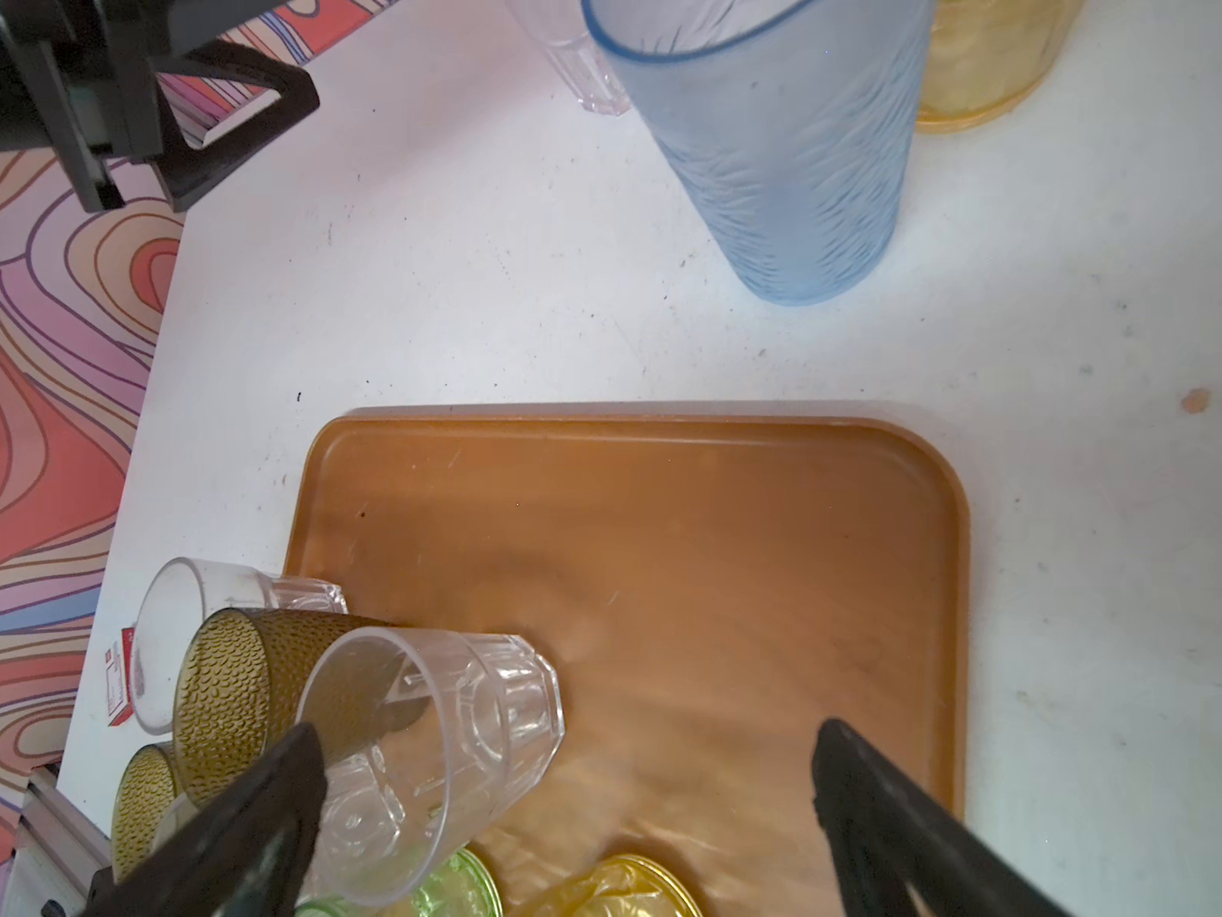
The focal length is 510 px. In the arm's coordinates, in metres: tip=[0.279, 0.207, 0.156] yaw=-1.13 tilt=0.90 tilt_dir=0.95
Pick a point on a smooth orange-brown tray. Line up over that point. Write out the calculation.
Smooth orange-brown tray: at (728, 568)
Going straight down, the gripper lands at: (733, 673)
Gap right in the picture ≈ 0.002 m
Gap up in the picture ≈ 0.040 m
Picture right, in the arm's axes = (cos(yaw), sin(yaw)) = (cos(-1.13), sin(-1.13)) = (0.427, -0.904)
Picture up, in the arm's axes = (-sin(yaw), cos(yaw)) = (0.904, 0.427)
Move = gap right · picture right + gap up · picture up = 0.002 · (0.427, -0.904) + 0.040 · (0.904, 0.427) = (0.037, 0.015) m
Target = tip + move = (0.279, 0.207) + (0.037, 0.015) = (0.316, 0.222) m
Distance to move = √(0.037² + 0.015²) = 0.040 m
Lined up before the move (within 0.02 m)? 0.040 ≥ 0.02, so no
